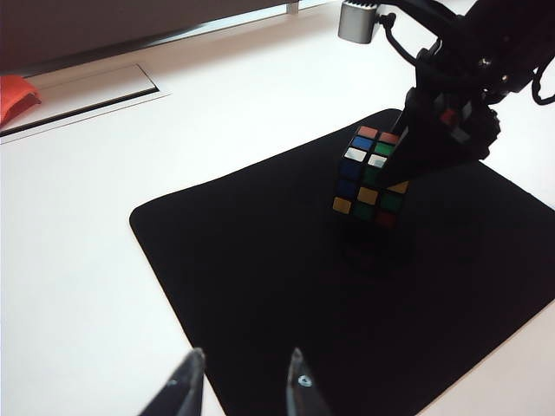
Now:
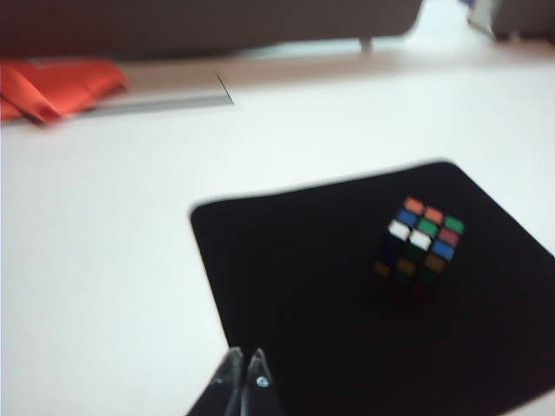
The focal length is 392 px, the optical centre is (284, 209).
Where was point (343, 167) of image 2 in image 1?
[288, 136]
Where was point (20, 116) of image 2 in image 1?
out of view
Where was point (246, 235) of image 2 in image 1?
[196, 228]
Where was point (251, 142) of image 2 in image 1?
[186, 130]
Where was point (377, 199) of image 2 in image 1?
[328, 161]
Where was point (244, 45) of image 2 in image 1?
[162, 29]
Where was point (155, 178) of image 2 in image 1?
[88, 189]
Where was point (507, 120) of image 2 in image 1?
hidden
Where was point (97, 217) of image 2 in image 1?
[30, 244]
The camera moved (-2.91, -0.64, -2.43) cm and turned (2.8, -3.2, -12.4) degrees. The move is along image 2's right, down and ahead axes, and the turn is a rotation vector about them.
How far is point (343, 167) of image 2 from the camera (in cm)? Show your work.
Match in image 1: (288, 136)
Lens distortion: small
Without the rotation = (288, 136) rotated by (-2.8, 3.2, 12.4) degrees = (323, 160)
Parallax in x = 323 - 343 = -20 px
Pixels from centre = 323 - 284 = 39 px
Depth = (focal length · move right - pixels from centre · move ahead) / parallax = (392 · (-2.91) - 39 · (-2.43)) / (-20) = (-1140.72 - (-94.77)) / (-20) = -1045.95 / (-20) = 52.3 cm
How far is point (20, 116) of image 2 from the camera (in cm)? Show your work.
Match in image 1: out of view, so can't triangulate
Depth by eye ≈ 52.6 cm
